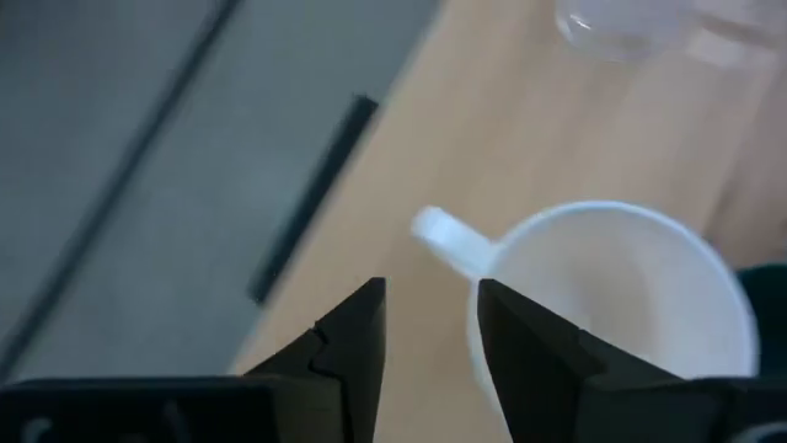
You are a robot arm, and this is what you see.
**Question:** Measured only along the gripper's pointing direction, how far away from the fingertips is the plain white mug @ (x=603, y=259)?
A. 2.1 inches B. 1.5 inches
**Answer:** A

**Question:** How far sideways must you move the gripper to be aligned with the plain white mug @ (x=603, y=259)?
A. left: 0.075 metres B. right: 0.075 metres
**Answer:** B

